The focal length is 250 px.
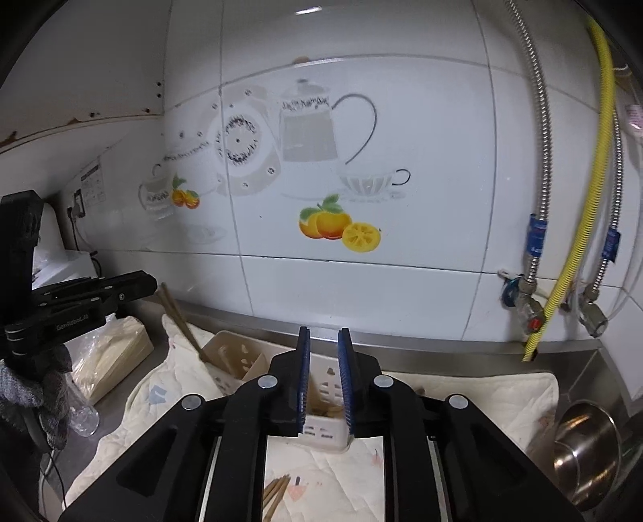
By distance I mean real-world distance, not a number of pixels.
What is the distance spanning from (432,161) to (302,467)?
409 millimetres

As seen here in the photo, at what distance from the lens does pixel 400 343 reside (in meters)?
0.323

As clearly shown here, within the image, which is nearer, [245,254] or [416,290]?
[416,290]

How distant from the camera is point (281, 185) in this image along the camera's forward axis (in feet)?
0.938

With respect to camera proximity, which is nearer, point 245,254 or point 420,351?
point 420,351

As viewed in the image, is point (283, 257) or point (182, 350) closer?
point (283, 257)

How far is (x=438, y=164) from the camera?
0.733 feet

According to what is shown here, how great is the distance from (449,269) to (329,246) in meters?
0.153

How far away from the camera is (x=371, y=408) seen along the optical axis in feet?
0.218

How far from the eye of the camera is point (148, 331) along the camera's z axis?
505 mm

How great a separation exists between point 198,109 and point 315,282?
30.4cm

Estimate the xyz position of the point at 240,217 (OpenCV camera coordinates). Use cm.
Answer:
(-11.0, -7.6, 32.3)

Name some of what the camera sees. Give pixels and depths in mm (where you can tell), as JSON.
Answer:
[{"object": "plastic bottle", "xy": [84, 417]}, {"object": "leaning chopsticks", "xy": [177, 317], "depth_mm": 239}, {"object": "white holder", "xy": [327, 395], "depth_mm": 297}, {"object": "cloth", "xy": [341, 482], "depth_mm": 235}, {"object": "steel pot", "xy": [582, 441]}]

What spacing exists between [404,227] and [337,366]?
6.92 inches

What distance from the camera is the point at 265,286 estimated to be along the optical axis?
14.37 inches

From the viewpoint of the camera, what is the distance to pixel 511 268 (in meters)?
0.243

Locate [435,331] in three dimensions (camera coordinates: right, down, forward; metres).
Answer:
(0.160, 0.082, 0.315)

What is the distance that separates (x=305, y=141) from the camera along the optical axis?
25.3 cm
